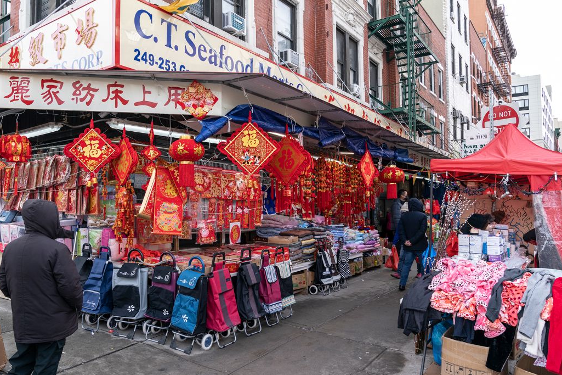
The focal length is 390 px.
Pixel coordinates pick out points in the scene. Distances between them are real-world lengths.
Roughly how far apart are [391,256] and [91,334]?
7.76m

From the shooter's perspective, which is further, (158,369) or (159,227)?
(159,227)

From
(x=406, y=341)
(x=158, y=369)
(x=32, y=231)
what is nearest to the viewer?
(x=32, y=231)

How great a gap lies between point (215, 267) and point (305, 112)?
3.71 metres

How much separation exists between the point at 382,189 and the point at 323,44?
6269 mm

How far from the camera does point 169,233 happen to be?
622 cm

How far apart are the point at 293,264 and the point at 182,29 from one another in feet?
16.3

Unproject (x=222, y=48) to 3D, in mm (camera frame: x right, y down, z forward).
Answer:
(-1136, -2702, 7631)

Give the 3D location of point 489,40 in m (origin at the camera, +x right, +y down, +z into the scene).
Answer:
(19.59, -13.77, 36.31)

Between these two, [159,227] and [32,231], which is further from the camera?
[159,227]

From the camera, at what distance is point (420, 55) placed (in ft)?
58.6

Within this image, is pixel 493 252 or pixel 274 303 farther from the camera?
pixel 274 303

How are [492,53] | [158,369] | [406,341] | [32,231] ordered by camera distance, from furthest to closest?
[492,53], [406,341], [158,369], [32,231]

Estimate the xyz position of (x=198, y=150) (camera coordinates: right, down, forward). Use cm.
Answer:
(-120, -54, 572)

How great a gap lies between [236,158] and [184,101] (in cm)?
110

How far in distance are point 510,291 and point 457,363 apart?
947 millimetres

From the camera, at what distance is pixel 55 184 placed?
285 inches

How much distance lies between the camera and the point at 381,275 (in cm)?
1042

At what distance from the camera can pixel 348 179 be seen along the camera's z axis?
10405mm

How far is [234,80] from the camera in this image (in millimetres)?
5828

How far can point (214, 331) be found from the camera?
5.54 metres

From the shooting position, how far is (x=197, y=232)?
7038mm

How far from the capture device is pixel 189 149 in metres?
5.62
